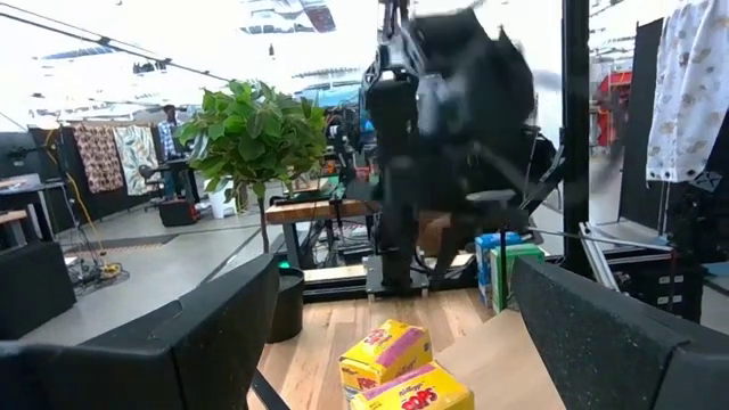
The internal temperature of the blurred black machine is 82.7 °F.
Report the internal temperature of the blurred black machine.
82.7 °F
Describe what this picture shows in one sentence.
A gripper's dark jaws frame two yellow Kellogg's Pops boxes on a wooden surface, with a leafy potted plant, blurred black robotic equipment and a busy workshop behind them.
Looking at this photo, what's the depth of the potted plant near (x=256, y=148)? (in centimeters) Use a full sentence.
Along the camera's viewing axis, the potted plant near (x=256, y=148) is 52cm out.
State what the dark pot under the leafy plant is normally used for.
Holding a growing plant
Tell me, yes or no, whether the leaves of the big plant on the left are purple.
No, they're green.
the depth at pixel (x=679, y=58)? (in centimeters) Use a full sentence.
Pixel (x=679, y=58) lies at roughly 259cm from the camera.
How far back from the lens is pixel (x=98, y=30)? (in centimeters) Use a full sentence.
From the lens, pixel (x=98, y=30) is about 425cm away.
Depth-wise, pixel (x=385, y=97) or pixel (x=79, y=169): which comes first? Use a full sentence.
In the depth comparison of pixel (x=385, y=97) and pixel (x=79, y=169), the closer one is pixel (x=385, y=97).
